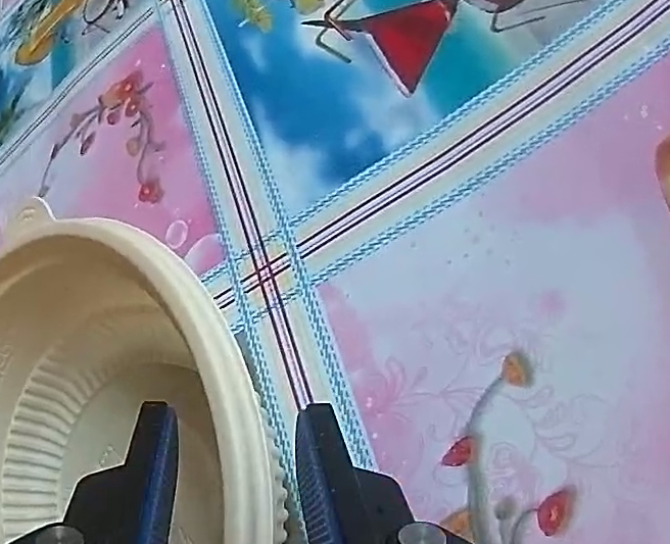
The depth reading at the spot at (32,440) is seven inches.
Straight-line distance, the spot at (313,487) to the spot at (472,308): two inches.
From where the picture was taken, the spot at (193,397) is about seven inches away.
